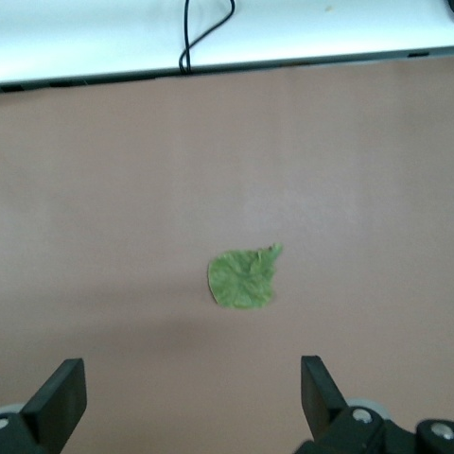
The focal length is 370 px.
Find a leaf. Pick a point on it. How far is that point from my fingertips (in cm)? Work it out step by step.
Where the fingertips would meet: pixel (194, 361), depth ~ 16.4 cm
Leaf: pixel (240, 274), depth ~ 63.5 cm
Ahead = object depth - fingertip depth = 63.5 - 16.4 = 47.1 cm
Right of the fingertips ~ 4.8 cm
Down from the fingertips ~ 2.0 cm
Total distance = sqrt(ahead**2 + right**2 + down**2) = sqrt(47.1**2 + 4.8**2 + 2.0**2) = 47.4 cm
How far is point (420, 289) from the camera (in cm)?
62.0
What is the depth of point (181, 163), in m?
0.645
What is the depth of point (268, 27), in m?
0.649
